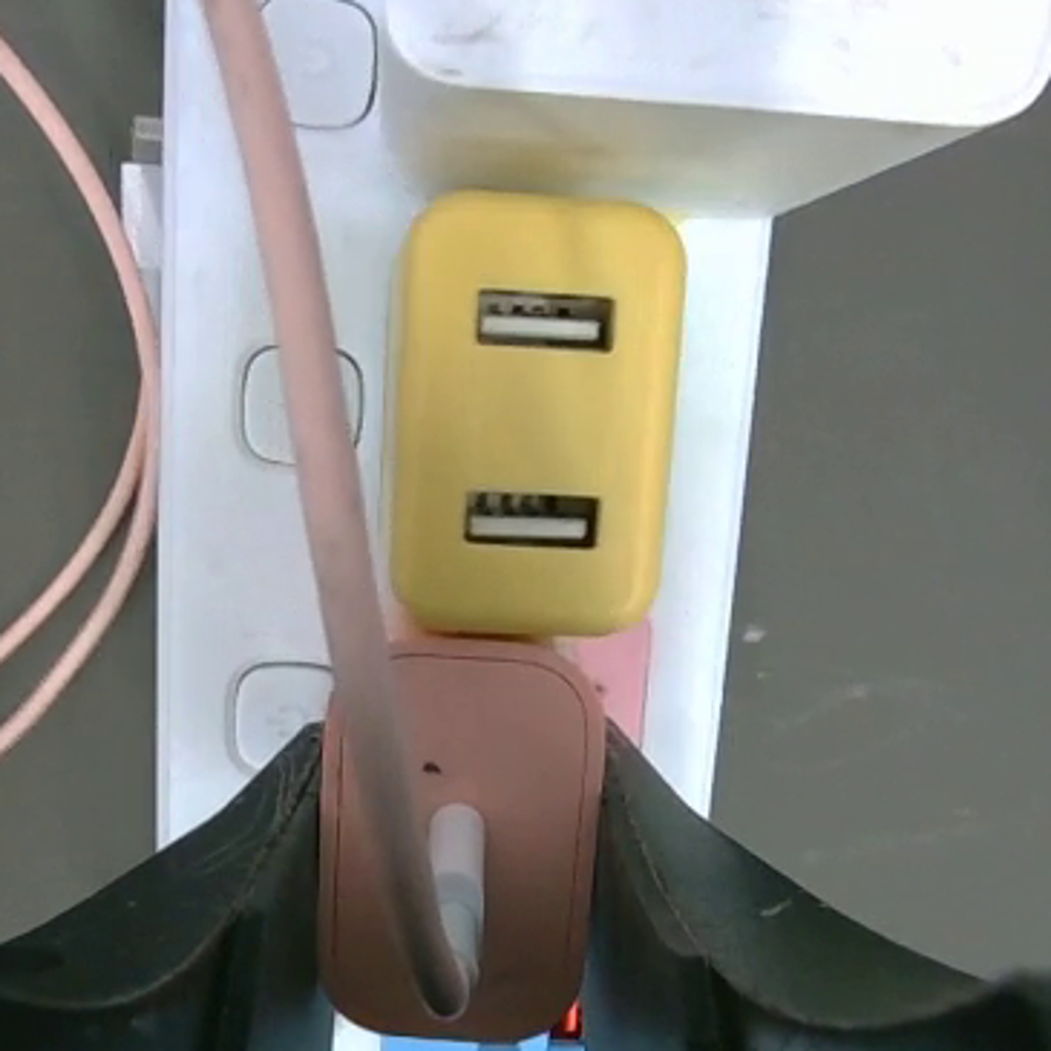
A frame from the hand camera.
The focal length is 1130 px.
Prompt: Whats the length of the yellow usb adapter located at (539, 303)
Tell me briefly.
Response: Looks like 4 cm.

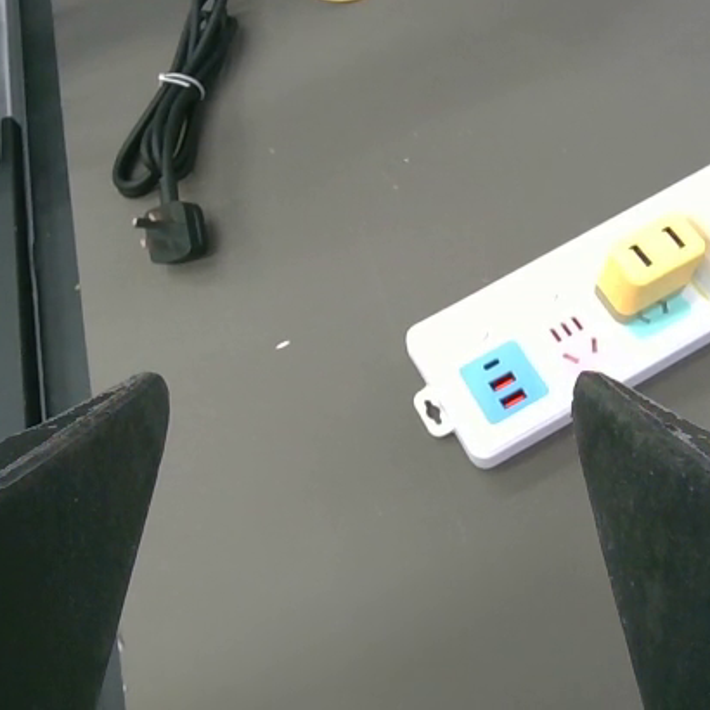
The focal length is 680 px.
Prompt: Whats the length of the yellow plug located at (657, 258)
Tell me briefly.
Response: Looks like 5 cm.

